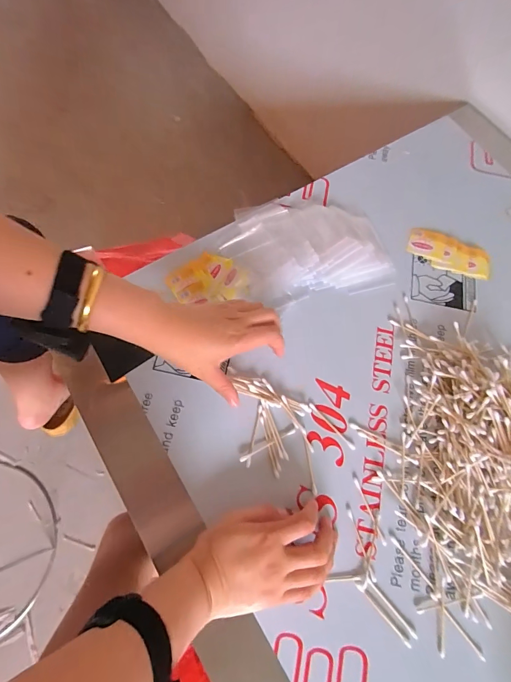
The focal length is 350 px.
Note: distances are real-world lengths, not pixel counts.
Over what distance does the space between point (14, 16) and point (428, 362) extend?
163.9 cm

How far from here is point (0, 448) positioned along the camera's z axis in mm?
800

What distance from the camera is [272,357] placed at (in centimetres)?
44.7

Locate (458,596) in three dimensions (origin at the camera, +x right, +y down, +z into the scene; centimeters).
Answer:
(21.2, 26.6, 36.6)

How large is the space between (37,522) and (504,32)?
5.469 ft

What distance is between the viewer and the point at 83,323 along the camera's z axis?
1.068ft

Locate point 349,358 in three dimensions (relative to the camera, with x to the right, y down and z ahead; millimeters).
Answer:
(121, 23, 454)

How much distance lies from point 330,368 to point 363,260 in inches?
6.29

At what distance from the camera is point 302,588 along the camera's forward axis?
0.34m

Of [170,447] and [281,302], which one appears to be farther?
[281,302]

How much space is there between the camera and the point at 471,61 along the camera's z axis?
1007 millimetres

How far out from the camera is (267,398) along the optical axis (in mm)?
417

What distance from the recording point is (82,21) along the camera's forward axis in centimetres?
113.8

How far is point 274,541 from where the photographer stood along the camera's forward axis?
0.34 m

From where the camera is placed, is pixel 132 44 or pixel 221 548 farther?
pixel 132 44

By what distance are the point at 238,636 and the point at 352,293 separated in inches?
16.72

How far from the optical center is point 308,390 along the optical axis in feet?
1.42

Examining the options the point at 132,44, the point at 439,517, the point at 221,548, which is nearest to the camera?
the point at 221,548

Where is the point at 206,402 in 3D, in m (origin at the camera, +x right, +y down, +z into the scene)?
(-0.059, 0.074, 0.422)

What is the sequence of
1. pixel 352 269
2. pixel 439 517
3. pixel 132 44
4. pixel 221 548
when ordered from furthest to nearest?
pixel 132 44 → pixel 352 269 → pixel 439 517 → pixel 221 548

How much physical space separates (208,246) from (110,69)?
1192 mm

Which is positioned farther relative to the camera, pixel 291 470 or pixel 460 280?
pixel 460 280

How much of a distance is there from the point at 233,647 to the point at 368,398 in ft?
1.00
